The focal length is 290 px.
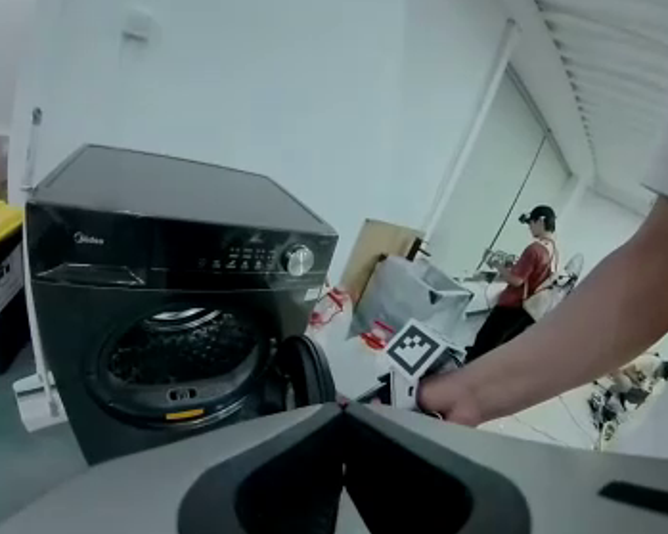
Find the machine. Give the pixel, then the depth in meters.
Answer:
(178, 299), 0.504 meters

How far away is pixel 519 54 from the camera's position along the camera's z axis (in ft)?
5.81

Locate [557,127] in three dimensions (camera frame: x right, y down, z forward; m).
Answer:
(2.665, -1.684, 2.718)

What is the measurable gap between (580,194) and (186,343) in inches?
232.66

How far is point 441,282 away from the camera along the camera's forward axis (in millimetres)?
1966

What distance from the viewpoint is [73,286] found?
0.39 meters

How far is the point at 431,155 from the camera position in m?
1.75

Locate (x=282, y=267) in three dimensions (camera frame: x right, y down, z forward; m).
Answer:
(-0.108, 0.000, 0.597)

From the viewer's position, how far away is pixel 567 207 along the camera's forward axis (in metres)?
4.14

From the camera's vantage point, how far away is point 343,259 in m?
1.78

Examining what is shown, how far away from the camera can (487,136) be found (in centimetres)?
212.6

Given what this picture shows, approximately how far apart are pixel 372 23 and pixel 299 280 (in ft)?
4.19

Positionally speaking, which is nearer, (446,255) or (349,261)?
(349,261)

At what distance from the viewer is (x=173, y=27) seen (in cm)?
76.5

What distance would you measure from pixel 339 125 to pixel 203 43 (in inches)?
27.41

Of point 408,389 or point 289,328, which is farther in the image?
point 289,328

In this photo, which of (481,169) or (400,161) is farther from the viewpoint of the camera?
(481,169)

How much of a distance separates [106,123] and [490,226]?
3364 millimetres
